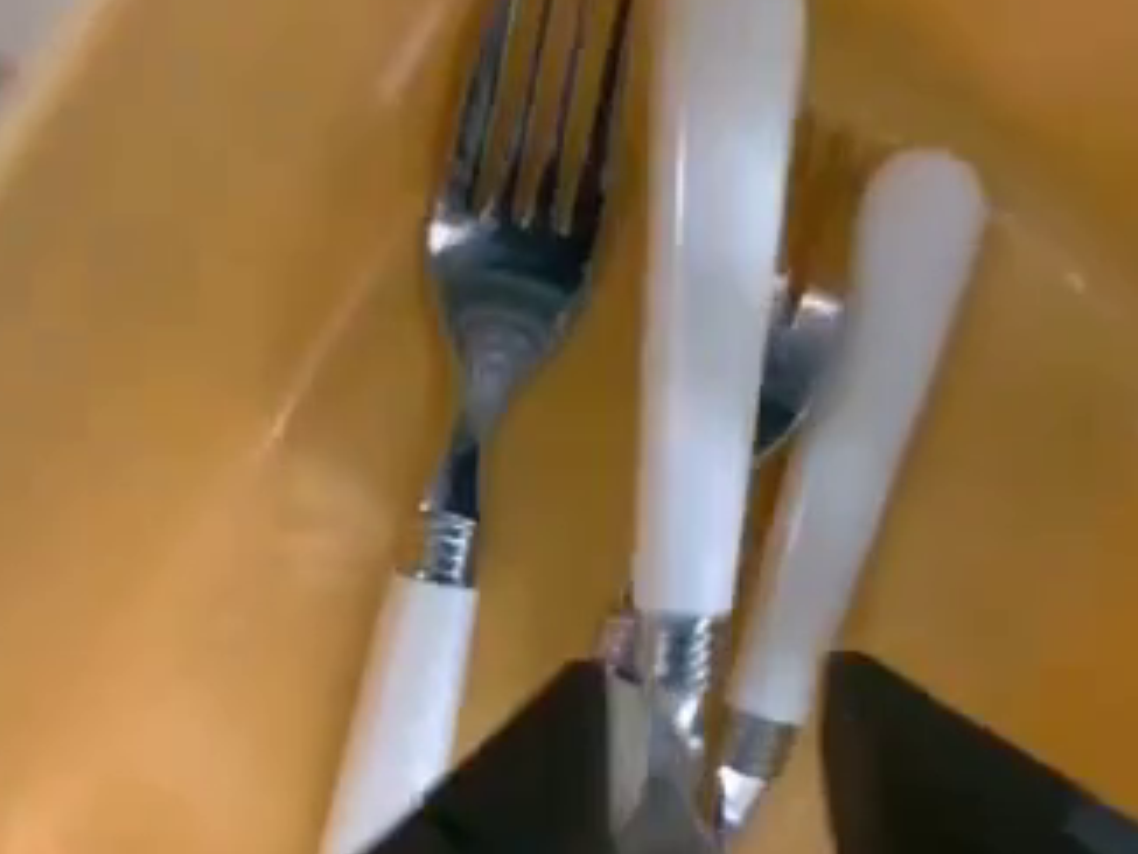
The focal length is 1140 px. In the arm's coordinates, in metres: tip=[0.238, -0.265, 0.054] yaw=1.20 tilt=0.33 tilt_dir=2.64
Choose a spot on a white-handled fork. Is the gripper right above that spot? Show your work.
White-handled fork: at (705, 299)
Spot straight below the gripper: (662, 621)
Offset right in the picture: about 0.002 m
Offset up in the picture: about 0.043 m
Picture right, in the arm's axes = (cos(yaw), sin(yaw)) = (cos(1.20), sin(1.20)) = (0.362, 0.932)
Picture up, in the arm's axes = (-sin(yaw), cos(yaw)) = (-0.932, 0.362)
Move = offset right * picture right + offset up * picture up = 0.002 * (0.362, 0.932) + 0.043 * (-0.932, 0.362) = (-0.039, 0.017) m
Goal = tip + move = (0.238, -0.265) + (-0.039, 0.017) = (0.199, -0.248) m
Distance to move = sqrt((-0.039)^2 + 0.017^2) = 0.043 m
Lined up (within 0.02 m)? 0.043 >= 0.02, so no
